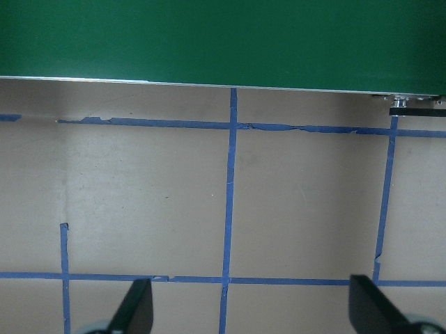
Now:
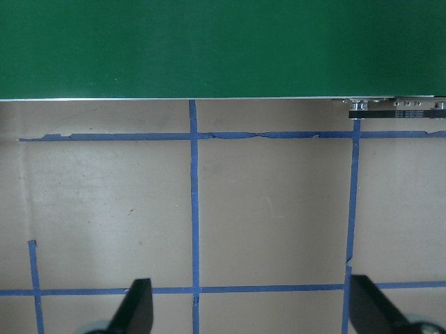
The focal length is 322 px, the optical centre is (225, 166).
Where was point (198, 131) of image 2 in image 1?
[238, 121]
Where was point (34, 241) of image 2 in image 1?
[66, 223]
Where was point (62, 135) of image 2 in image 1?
[102, 118]
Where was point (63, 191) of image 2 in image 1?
[99, 174]
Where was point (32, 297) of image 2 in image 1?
[60, 281]
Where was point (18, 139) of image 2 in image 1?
[57, 120]
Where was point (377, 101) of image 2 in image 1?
[421, 99]
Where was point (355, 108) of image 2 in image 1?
[397, 106]
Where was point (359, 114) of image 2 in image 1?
[401, 111]
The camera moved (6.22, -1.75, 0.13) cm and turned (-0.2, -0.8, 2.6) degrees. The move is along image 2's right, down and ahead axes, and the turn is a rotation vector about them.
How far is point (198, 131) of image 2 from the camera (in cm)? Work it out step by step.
In image 1: (238, 121)
Lens distortion: small
With the camera's turn undone = (238, 121) rotated by (0.2, 0.8, -2.6) degrees = (240, 119)
Shift in x = 240 − 198 = 42 px
Pixels from centre = 240 − 225 = 15 px
Depth = (focal length × move right − pixels from centre × move ahead) / shift = (322 × 6.22 − 15 × 0.13) / 42 = (2002.84 − 1.95) / 42 = 2000.89 / 42 = 47.6 cm
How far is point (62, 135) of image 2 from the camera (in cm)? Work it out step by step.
In image 1: (102, 118)
Lens distortion: small
With the camera's turn undone = (102, 118) rotated by (0.2, 0.8, -2.6) degrees = (105, 123)
Shift in x = 105 − 62 = 43 px
Pixels from centre = 105 − 225 = -120 px
Depth = (focal length × move right − pixels from centre × move ahead) / shift = (322 × 6.22 − (-120) × 0.13) / 43 = (2002.84 − (-15.6)) / 43 = 2018.44 / 43 = 46.9 cm
